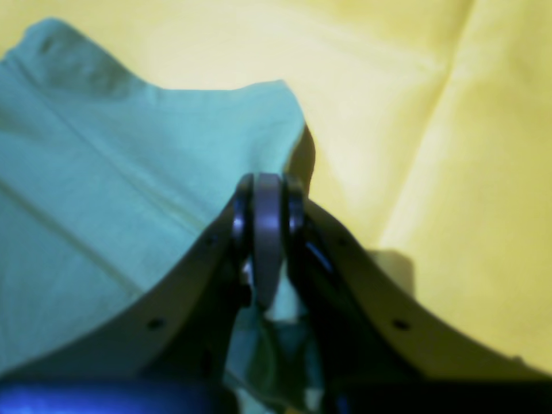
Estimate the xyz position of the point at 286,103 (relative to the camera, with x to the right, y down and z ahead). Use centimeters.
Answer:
(0.5, -4.8, 14.5)

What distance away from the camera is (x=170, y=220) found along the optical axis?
141mm

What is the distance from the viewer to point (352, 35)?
6.68 inches

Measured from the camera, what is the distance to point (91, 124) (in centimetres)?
14.9

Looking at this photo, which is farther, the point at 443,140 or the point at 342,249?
the point at 443,140

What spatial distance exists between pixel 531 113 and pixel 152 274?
0.692 feet

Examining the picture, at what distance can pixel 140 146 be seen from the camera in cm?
14.8

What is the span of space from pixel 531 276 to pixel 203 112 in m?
0.188

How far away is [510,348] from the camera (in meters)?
0.161

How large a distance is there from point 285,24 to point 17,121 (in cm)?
14.1

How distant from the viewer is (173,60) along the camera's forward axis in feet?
0.549

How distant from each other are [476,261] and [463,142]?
0.206 ft

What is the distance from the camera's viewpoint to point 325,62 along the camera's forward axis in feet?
0.553

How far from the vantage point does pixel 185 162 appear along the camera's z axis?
0.481 ft

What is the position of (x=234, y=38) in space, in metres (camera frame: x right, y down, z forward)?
(-0.022, -0.091, 0.169)

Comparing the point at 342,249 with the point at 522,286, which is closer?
the point at 342,249

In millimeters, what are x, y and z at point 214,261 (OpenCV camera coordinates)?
(-15, 13, 76)

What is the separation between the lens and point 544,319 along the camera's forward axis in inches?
6.40

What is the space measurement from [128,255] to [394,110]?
0.491 feet
